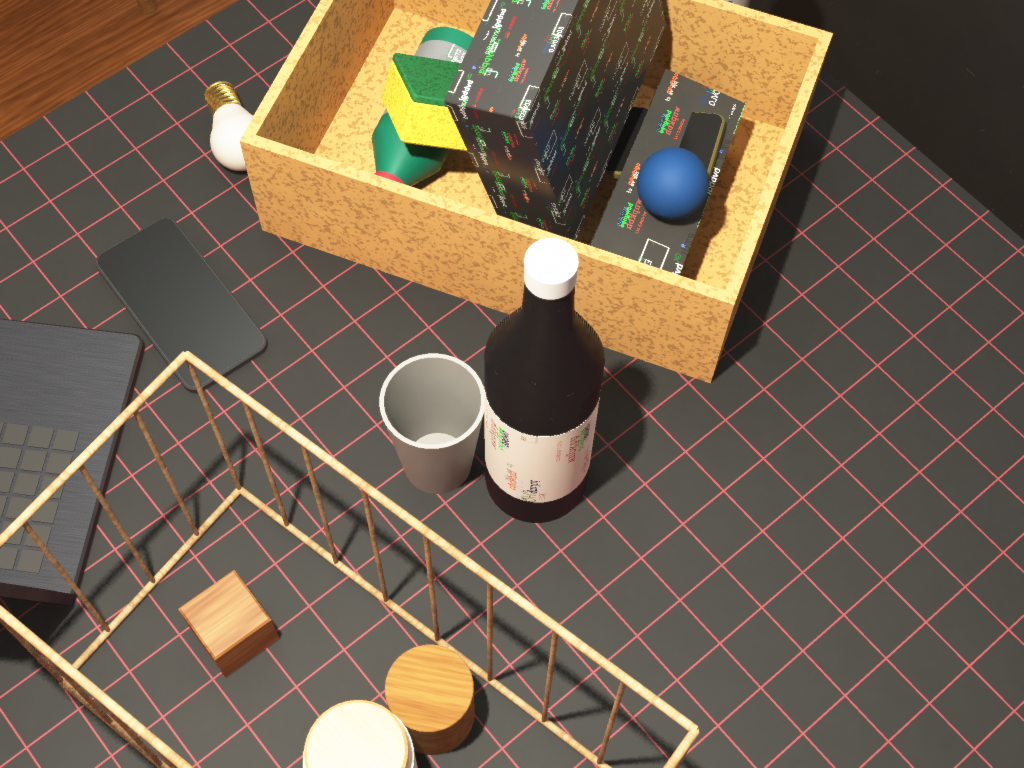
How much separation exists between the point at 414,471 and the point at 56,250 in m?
0.36

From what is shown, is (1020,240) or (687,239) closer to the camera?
(687,239)

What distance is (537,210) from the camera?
1.04 m

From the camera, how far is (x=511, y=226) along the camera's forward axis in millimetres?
1028

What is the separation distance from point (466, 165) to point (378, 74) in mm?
121

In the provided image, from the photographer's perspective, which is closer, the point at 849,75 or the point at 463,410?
the point at 463,410

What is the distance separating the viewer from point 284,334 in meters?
1.12

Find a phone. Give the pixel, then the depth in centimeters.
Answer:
(180, 301), 112.5 centimeters

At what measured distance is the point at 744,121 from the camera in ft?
4.00

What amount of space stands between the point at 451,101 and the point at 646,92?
339mm

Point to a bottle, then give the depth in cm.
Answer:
[542,392], 87.8 cm

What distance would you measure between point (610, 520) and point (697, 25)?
40.3cm

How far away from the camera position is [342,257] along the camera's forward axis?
3.789 feet

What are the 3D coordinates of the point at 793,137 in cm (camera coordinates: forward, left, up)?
(106.7, -20.8, 18.2)

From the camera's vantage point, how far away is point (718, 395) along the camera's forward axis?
1.10 meters

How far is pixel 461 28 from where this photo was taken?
125.9 cm

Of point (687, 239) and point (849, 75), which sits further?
point (849, 75)

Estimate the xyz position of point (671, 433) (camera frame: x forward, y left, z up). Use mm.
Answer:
(1088, -120, -37)

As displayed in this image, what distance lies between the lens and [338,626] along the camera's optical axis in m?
1.02
